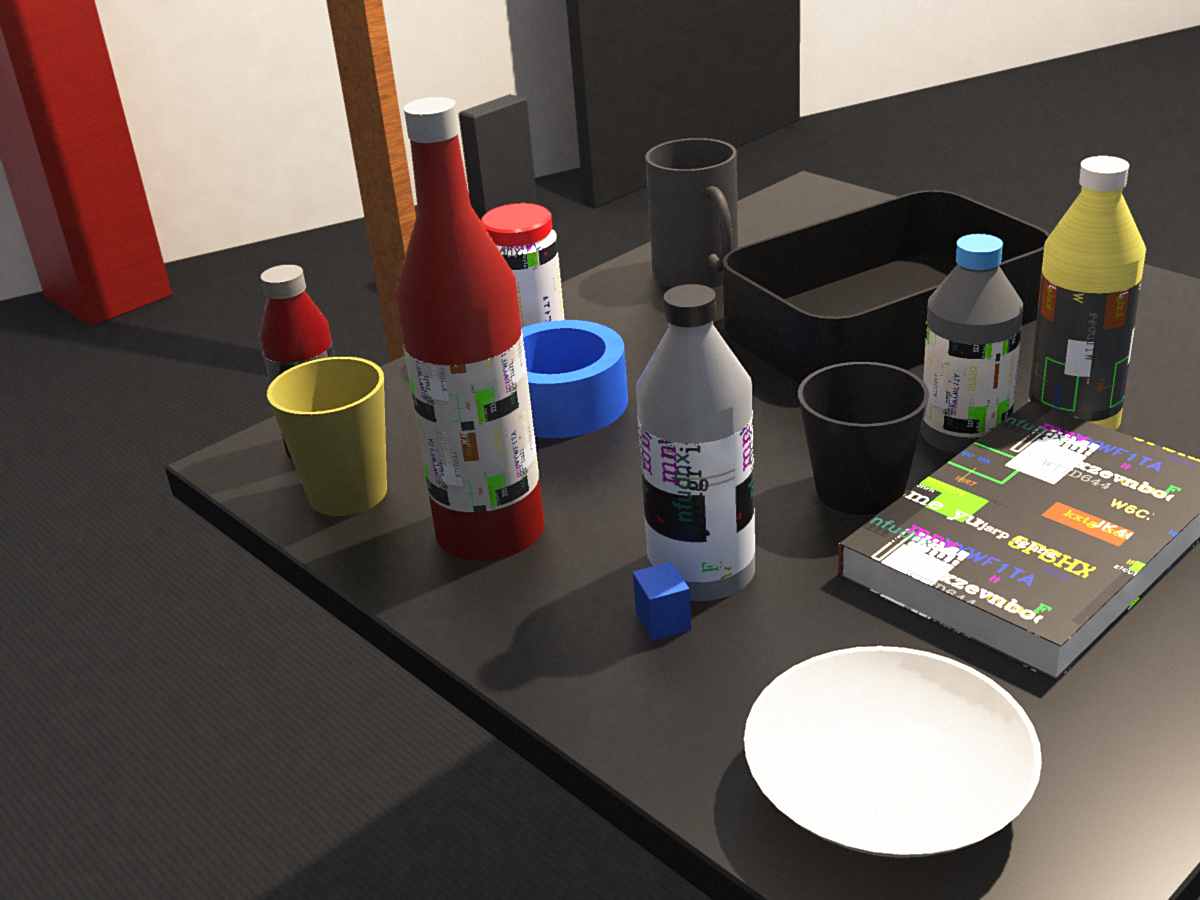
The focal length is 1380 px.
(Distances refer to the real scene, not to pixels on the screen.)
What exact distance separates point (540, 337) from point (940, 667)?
0.47 metres

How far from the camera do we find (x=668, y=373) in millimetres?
807

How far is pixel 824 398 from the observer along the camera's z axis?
0.96 m

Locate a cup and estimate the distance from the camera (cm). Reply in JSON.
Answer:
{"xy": [335, 437], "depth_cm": 94.4}

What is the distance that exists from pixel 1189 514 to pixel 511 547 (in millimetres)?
435

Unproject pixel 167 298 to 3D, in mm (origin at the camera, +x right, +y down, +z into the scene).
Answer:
(-947, -332, 3025)

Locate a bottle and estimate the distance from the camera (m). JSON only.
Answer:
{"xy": [1089, 300], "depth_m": 0.943}

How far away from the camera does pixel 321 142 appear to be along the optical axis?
3214 millimetres

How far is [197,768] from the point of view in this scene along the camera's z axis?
5.838 ft

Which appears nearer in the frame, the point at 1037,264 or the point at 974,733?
the point at 974,733

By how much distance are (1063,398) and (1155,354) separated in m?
0.16

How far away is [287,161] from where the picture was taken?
3202mm

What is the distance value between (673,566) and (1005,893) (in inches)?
11.01

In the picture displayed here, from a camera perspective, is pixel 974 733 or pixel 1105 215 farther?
pixel 1105 215

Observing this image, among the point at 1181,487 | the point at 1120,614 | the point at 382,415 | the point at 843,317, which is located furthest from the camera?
the point at 843,317

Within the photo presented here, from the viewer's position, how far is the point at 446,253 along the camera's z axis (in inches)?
32.53

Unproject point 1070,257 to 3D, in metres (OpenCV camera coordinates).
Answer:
(0.319, -0.131, 0.937)

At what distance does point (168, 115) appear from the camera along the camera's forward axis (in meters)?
3.05

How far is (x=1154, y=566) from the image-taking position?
84.9 cm
